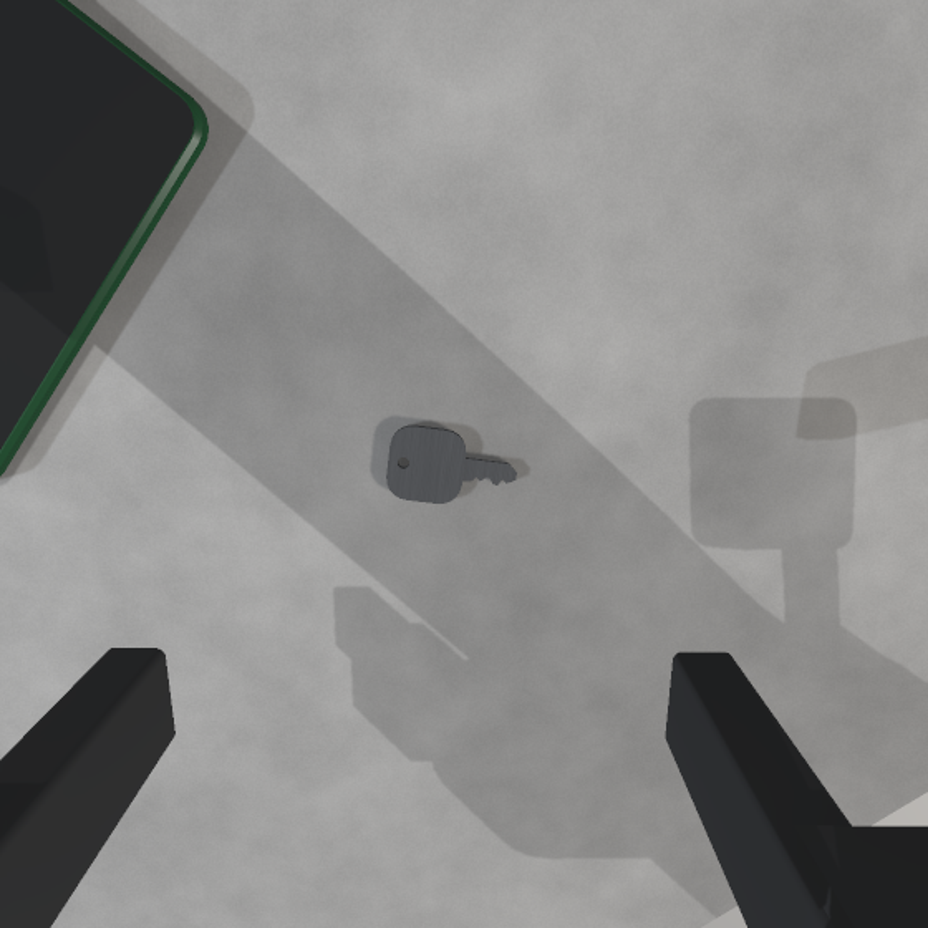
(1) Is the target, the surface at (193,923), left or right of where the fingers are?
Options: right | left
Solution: left
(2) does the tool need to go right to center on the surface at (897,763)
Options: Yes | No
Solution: Yes
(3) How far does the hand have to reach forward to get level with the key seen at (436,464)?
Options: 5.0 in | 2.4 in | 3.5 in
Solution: 3.5 in
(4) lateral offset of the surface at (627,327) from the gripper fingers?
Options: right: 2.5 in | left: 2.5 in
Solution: right: 2.5 in
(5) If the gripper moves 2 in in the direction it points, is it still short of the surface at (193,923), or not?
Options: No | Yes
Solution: Yes
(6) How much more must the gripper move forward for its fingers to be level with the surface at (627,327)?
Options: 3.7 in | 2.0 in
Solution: 3.7 in
